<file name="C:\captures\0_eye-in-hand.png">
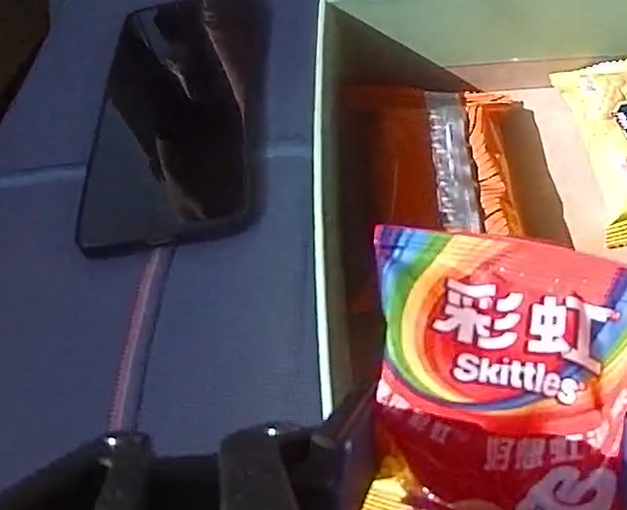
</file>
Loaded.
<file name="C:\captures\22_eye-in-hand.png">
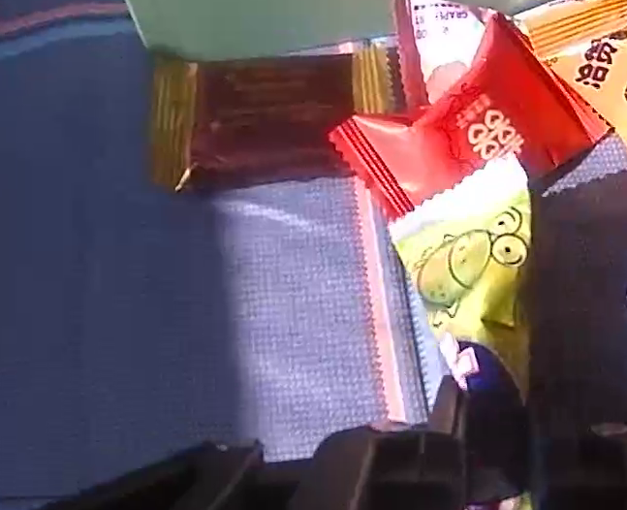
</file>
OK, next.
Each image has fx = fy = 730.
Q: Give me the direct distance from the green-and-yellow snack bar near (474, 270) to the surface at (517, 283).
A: around 1.0 centimeters
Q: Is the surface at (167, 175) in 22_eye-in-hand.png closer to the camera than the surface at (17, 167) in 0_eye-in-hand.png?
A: yes
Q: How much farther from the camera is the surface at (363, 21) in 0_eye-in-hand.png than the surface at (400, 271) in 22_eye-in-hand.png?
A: 8.9 centimeters
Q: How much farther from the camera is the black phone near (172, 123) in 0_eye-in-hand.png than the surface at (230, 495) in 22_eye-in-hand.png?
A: 23.3 centimeters
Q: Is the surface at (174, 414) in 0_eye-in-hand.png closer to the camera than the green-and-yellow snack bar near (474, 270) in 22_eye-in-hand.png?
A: no
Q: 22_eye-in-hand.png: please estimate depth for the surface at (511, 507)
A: around 12.8 centimeters
